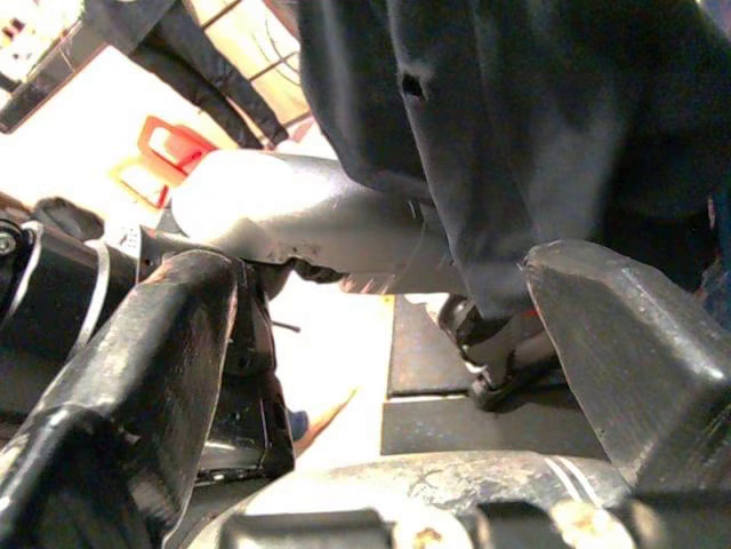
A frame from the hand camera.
Question: What distance is pixel column 53, row 269 from the camera at? Tell me briefly.
Answer: Maybe 6.1 in.

Question: From where the camera is, is pixel column 615, row 348 the more distant one compared to pixel column 57, row 259? Reply YES or NO.
Answer: NO

Question: Let me know the depth of pixel column 202, row 436. Tell me briefly.
Answer: About 3.0 in from the camera.

